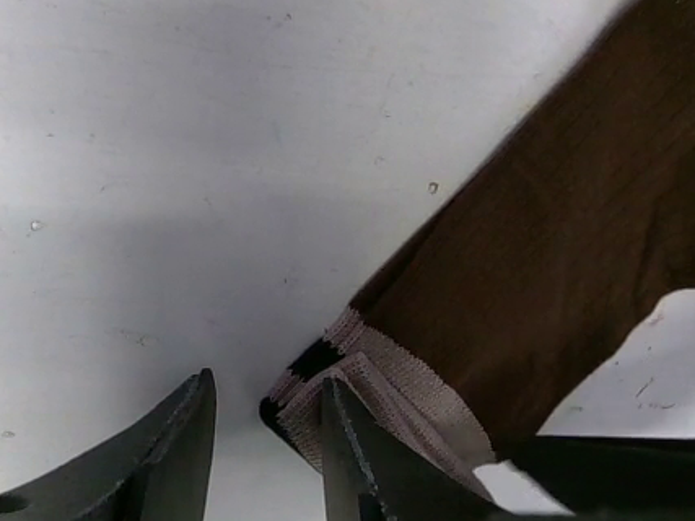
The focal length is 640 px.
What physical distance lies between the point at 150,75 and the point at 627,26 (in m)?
0.109

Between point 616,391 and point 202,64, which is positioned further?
point 616,391

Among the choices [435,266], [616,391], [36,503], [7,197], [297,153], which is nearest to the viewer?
[36,503]

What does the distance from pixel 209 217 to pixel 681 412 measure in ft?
0.647

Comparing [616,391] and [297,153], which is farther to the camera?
[616,391]

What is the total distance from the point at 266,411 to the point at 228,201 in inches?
2.19

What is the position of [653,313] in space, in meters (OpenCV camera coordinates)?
(0.097, 0.017, 0.210)

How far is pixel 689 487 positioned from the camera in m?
0.163

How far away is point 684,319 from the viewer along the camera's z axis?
218 mm

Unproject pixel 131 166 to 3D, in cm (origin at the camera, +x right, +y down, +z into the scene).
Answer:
(-4.2, -1.8, 12.2)

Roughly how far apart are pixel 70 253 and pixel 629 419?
0.640 ft

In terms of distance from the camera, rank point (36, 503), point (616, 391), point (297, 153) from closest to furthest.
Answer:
point (36, 503), point (297, 153), point (616, 391)

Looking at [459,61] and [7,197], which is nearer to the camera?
[7,197]

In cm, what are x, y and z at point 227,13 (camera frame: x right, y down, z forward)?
(-2.3, -4.6, 12.0)

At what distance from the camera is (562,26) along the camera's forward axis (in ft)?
0.503

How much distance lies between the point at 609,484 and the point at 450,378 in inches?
2.07

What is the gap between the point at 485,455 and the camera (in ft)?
0.622

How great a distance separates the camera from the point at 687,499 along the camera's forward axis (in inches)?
6.46

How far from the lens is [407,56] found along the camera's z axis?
0.139m

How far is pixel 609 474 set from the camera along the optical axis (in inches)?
6.81

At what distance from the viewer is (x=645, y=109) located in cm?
16.6

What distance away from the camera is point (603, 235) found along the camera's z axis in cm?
17.7

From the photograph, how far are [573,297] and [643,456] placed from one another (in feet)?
0.148
